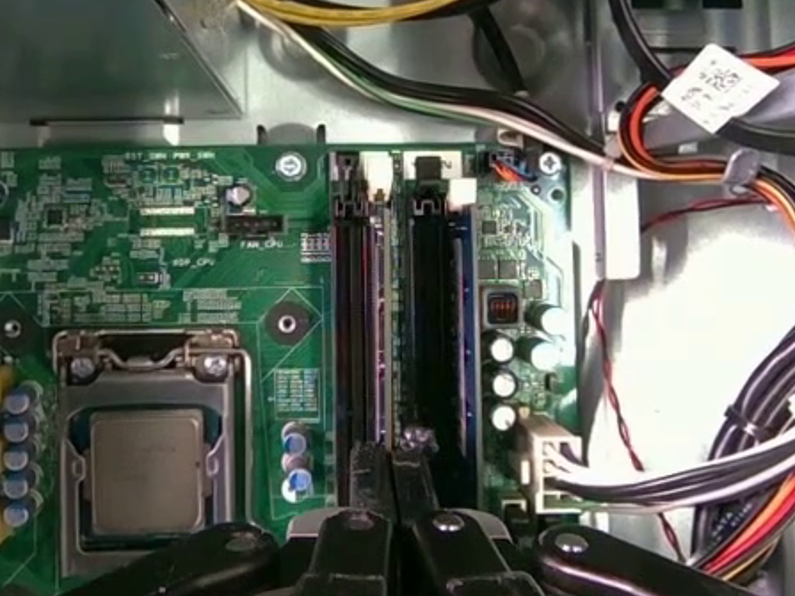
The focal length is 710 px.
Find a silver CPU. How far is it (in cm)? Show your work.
Location: (148, 475)
Opposite edges: (146, 409), (149, 535)
Size in the image = sqrt((149 - 146)^2 + (535 - 409)^2) = 126 px
Actual size: about 3.3 cm
Distance = focal length * actual size / size in the image = 710 * 3.3 / 126 = 18.6 cm
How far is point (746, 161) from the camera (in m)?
0.166
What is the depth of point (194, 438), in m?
0.187
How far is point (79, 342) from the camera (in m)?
0.190
